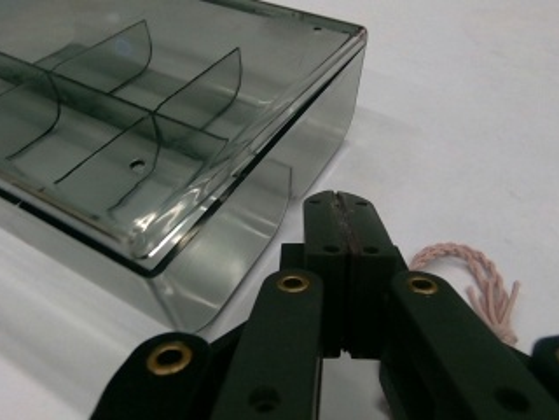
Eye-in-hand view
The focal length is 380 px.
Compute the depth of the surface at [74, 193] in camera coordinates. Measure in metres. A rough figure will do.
0.15 m.

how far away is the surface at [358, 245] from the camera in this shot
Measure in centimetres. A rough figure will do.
8 cm.

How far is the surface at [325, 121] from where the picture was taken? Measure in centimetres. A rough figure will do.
14 cm.

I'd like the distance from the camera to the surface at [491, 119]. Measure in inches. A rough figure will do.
7 in.

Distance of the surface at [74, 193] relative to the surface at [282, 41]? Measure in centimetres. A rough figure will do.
11 cm.

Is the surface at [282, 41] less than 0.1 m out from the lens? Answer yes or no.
No.

